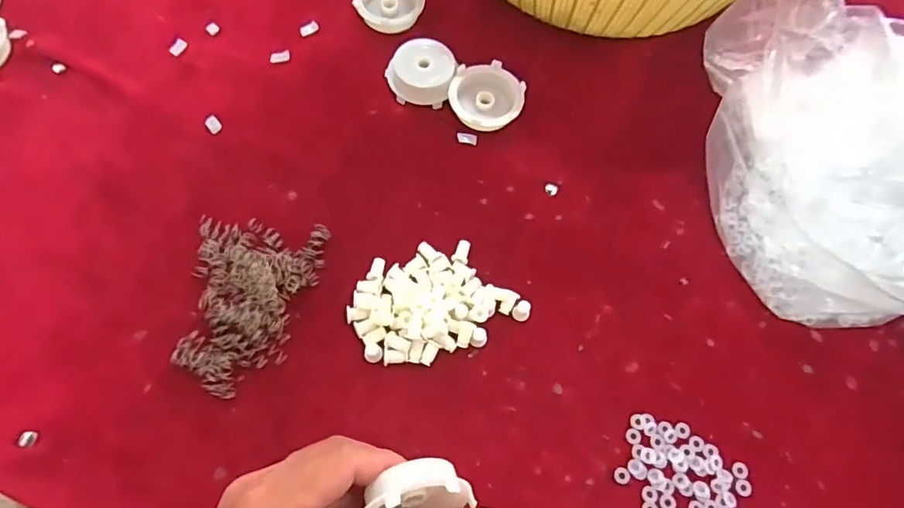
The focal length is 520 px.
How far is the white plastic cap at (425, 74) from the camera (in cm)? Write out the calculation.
Edges: (384, 72), (455, 71)
True size ~ 5.7 cm
Apparent size = sqrt((455 - 384)**2 + (72 - 71)**2) = 71 px
Depth = focal length * true size / apparent size = 520 * 5.7 / 71 = 41.7 cm
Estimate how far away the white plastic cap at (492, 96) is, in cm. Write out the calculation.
Edges: (447, 95), (525, 95)
True size ~ 6.3 cm
Apparent size = 525 - 447 = 78 px
Depth = focal length * true size / apparent size = 520 * 6.3 / 78 = 42.0 cm
